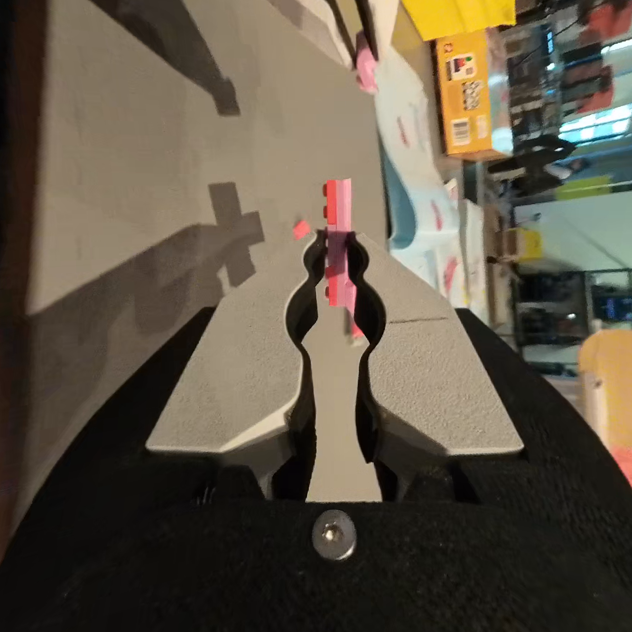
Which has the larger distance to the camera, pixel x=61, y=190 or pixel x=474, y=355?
Pixel x=61, y=190.
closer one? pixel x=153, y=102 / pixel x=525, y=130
Pixel x=153, y=102.
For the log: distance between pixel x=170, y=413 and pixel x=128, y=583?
About 2.8 cm.
